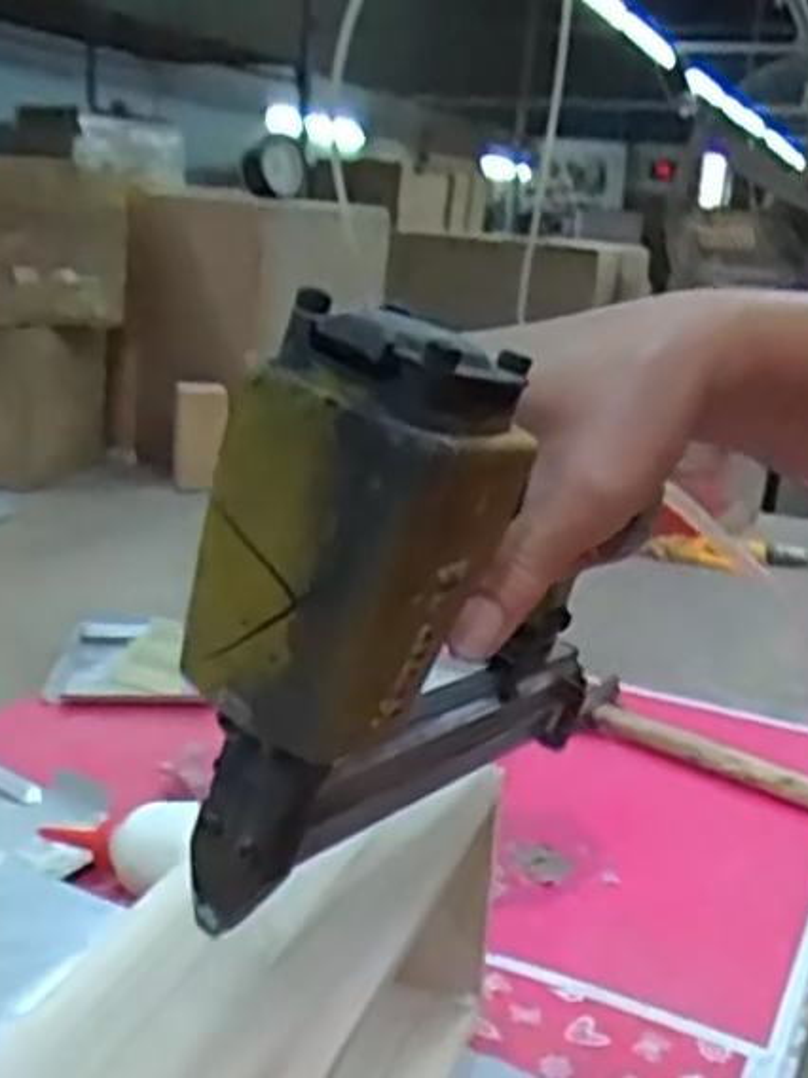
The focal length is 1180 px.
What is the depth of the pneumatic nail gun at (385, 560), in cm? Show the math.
Opposite edges: (308, 287), (329, 849)
Physical span: about 16.9 cm
Apparent span = sqrt((329 - 308)^2 + (849 - 287)^2) = 562 px
Distance = focal length * physical span / apparent span = 1180 * 16.9 / 562 = 35.5 cm
